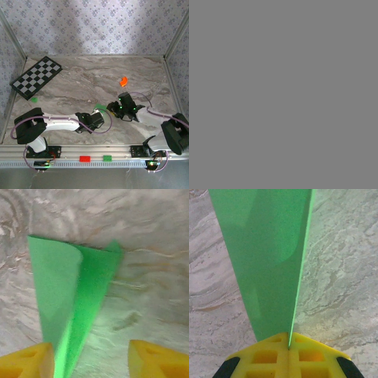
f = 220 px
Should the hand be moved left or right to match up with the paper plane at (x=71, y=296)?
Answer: left
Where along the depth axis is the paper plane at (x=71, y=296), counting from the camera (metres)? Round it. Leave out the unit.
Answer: 0.16
